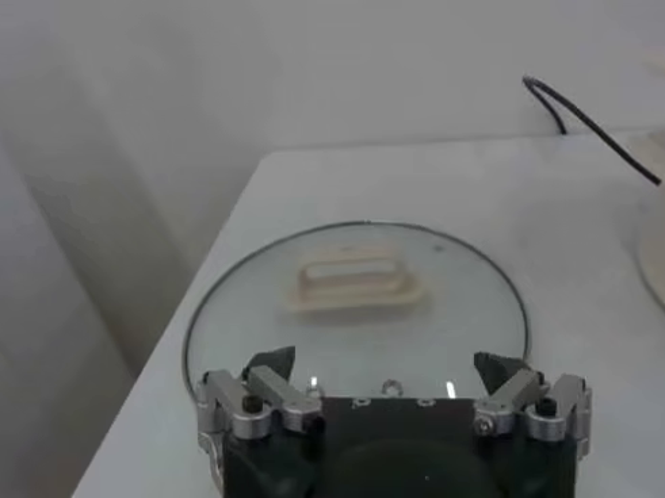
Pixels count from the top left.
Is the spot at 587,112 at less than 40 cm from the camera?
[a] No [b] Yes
[a] No
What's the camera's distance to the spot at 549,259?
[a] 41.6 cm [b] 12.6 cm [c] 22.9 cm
[a] 41.6 cm
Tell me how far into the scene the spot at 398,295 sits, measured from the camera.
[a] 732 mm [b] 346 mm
[b] 346 mm
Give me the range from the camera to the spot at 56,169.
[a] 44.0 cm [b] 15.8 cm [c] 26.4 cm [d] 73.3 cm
[d] 73.3 cm
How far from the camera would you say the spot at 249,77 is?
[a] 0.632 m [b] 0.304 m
[a] 0.632 m
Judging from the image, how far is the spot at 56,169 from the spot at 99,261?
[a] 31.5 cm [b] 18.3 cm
[b] 18.3 cm
